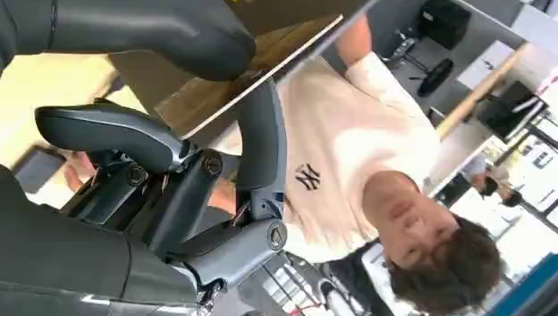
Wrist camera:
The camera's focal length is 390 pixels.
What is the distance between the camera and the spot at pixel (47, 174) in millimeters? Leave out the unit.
501
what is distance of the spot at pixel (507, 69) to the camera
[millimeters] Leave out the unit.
2733
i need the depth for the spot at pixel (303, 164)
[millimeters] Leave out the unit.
941
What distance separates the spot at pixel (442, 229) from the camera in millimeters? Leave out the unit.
714
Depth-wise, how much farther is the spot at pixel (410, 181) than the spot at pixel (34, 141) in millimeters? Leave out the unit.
400
